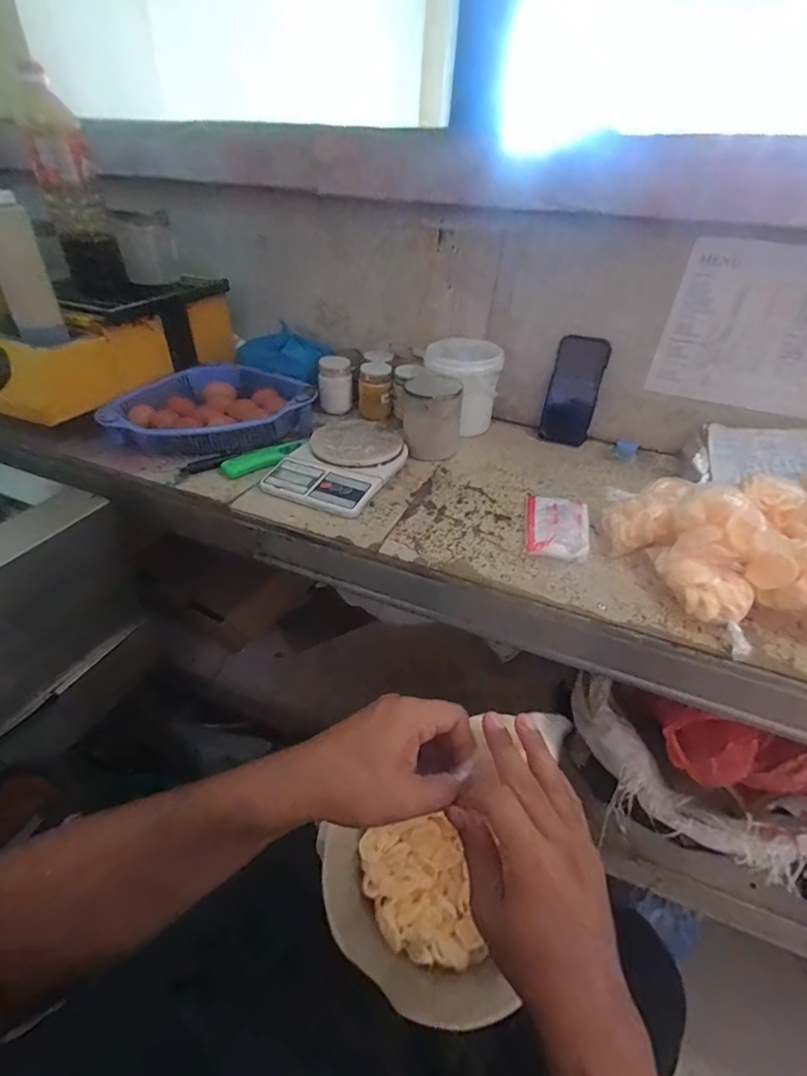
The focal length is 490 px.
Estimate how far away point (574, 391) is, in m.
0.77
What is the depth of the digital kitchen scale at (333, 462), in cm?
68.8
